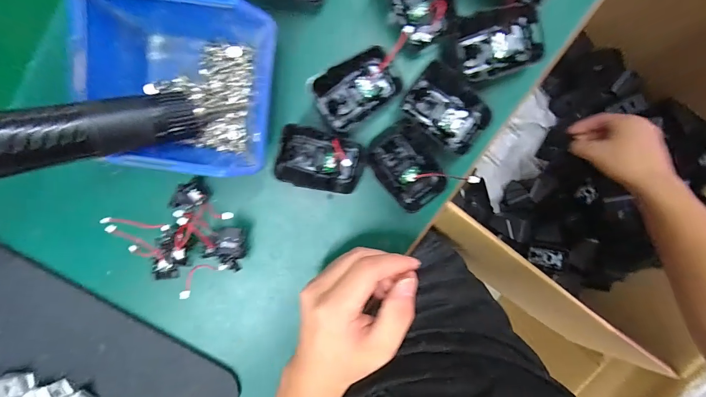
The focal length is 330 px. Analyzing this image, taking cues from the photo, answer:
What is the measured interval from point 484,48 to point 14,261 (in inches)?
17.32

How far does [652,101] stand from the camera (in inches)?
21.60

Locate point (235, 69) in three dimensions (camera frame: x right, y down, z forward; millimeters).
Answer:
(-94, -102, 262)

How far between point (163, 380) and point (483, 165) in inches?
23.61

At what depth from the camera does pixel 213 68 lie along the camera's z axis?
261 mm

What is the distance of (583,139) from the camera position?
18.17 inches

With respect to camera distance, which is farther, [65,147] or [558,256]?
[558,256]

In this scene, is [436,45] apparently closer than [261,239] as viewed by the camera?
Yes

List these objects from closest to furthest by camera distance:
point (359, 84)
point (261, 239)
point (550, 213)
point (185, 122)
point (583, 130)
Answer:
point (185, 122) → point (359, 84) → point (261, 239) → point (583, 130) → point (550, 213)

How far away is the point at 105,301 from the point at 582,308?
0.544 meters

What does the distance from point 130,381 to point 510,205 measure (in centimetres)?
61.1

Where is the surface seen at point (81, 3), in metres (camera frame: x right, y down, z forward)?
(-0.168, -0.121, 0.204)

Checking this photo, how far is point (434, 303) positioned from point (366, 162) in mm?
204

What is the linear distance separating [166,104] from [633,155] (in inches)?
19.95

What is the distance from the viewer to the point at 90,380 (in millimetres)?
314

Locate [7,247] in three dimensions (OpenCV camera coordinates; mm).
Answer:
(-308, 44, 294)

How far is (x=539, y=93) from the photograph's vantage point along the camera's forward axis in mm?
615

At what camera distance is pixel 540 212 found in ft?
1.968

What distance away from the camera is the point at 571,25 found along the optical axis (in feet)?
0.833

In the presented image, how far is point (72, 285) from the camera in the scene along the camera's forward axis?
0.992 feet

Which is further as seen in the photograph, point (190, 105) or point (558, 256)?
point (558, 256)

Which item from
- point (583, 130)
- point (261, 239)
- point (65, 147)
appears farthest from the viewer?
point (583, 130)

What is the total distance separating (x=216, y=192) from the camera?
0.936ft
